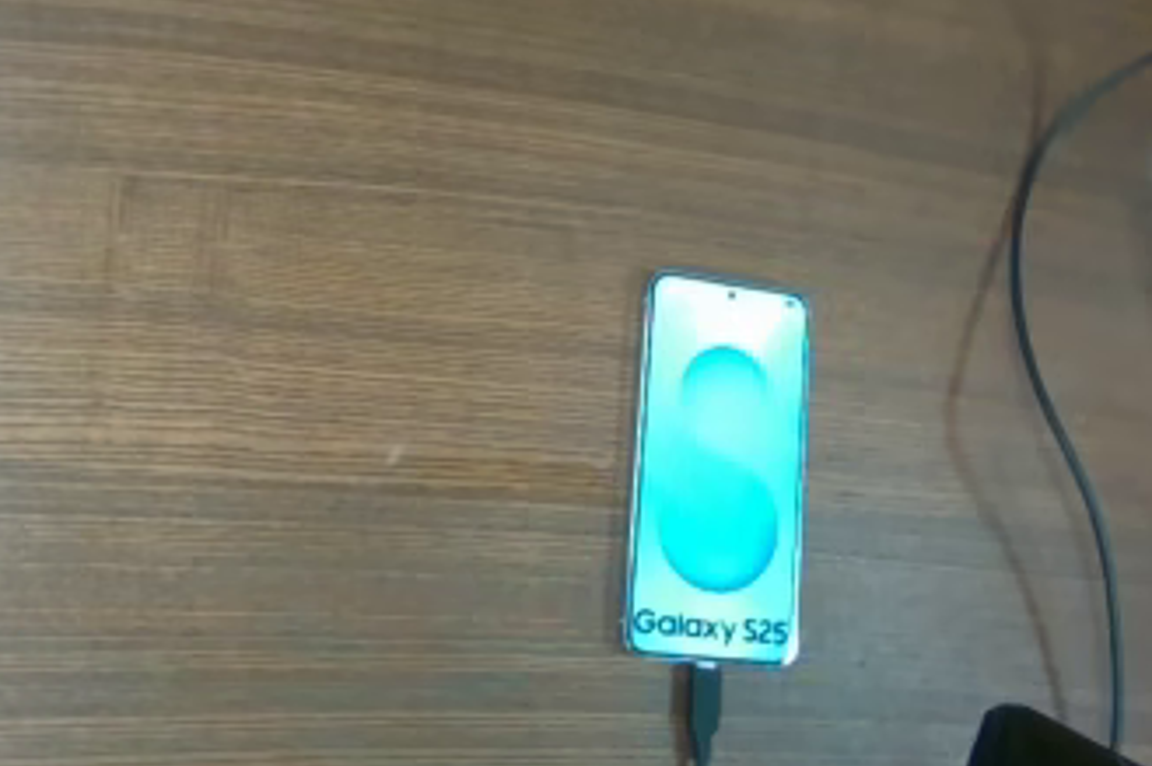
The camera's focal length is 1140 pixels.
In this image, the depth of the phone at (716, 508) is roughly 43 centimetres.
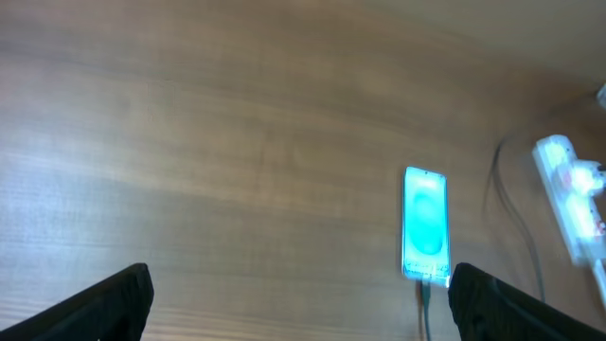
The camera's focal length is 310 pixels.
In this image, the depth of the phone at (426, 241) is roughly 41 centimetres.
